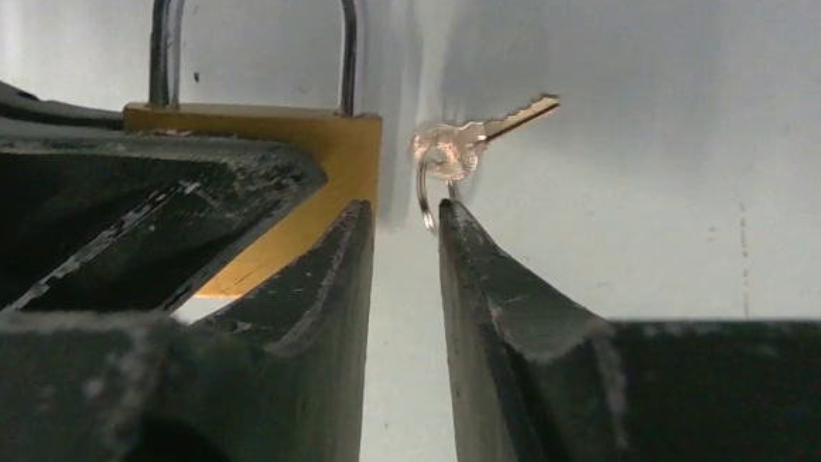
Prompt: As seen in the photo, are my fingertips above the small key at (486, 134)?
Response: no

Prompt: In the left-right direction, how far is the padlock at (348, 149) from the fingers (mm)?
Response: 15 mm left

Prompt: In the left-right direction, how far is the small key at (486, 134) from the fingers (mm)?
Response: 22 mm right

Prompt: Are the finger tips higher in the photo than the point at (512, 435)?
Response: yes

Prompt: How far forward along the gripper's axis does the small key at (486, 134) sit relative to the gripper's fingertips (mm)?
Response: 26 mm

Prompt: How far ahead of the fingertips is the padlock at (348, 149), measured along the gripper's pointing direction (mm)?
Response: 21 mm

